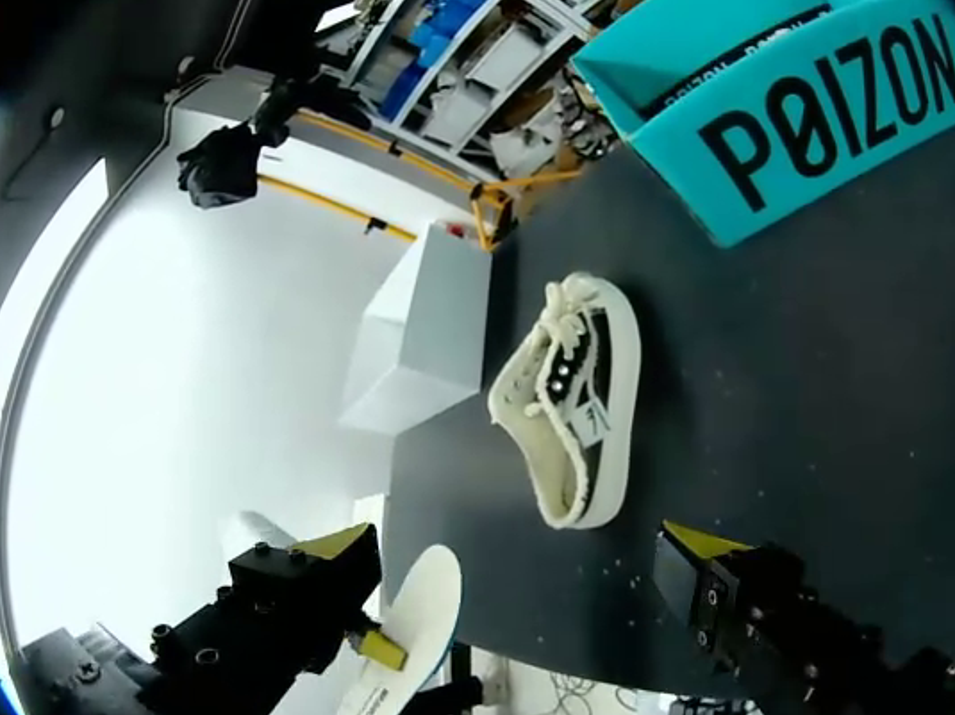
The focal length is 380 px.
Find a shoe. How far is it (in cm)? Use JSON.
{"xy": [572, 410], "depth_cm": 31.5}
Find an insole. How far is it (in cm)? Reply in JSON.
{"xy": [379, 667], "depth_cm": 26.3}
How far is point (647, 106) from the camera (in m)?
0.38
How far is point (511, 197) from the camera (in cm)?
227.2
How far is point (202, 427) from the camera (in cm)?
116.6
